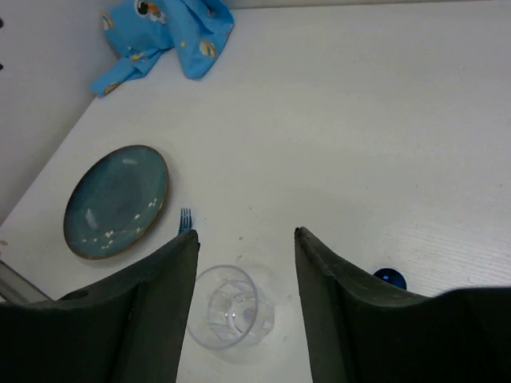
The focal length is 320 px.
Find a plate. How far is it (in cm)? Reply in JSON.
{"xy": [114, 203], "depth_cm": 55.0}
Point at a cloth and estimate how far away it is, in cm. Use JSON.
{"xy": [142, 28], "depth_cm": 69.7}
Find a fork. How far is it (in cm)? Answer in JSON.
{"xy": [185, 221], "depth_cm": 48.7}
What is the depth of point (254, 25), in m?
0.66
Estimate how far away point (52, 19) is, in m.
0.66
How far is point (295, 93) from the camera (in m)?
0.53
